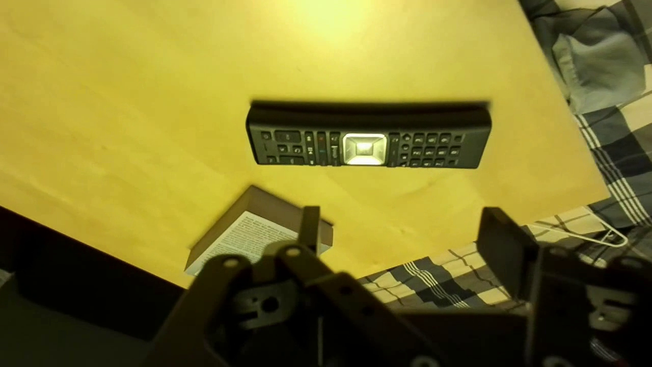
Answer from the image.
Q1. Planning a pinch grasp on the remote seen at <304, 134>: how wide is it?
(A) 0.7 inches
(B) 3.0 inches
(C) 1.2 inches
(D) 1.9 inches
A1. D

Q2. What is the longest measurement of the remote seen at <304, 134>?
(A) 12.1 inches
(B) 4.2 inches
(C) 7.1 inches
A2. C

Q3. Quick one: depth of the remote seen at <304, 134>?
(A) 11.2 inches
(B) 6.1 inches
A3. A

